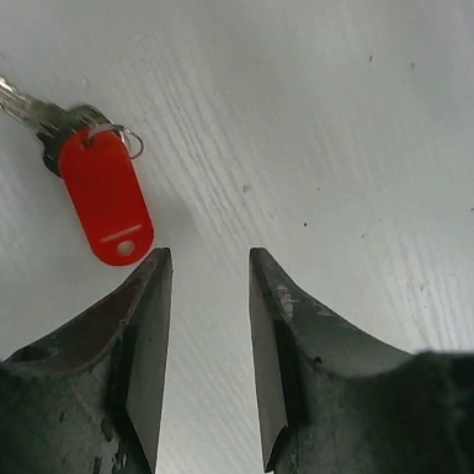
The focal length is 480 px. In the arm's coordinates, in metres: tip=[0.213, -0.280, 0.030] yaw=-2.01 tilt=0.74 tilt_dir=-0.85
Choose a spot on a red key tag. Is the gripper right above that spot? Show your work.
Red key tag: pixel (97, 169)
Where the gripper would land: (184, 236)
Gap right in the image ≈ -0.030 m
Gap up in the image ≈ 0.027 m
Image right, in the arm's axes = (cos(yaw), sin(yaw)) = (cos(-2.01), sin(-2.01)) = (-0.425, -0.905)
Image up, in the arm's axes = (-sin(yaw), cos(yaw)) = (0.905, -0.425)
Move = gap right · image right + gap up · image up = -0.030 · (-0.425, -0.905) + 0.027 · (0.905, -0.425) = (0.037, 0.016) m
Goal = tip + move = (0.213, -0.280) + (0.037, 0.016) = (0.250, -0.264) m
Distance to move = √(0.037² + 0.016²) = 0.040 m
Lined up (within 0.02 m)? 0.040 ≥ 0.02, so no
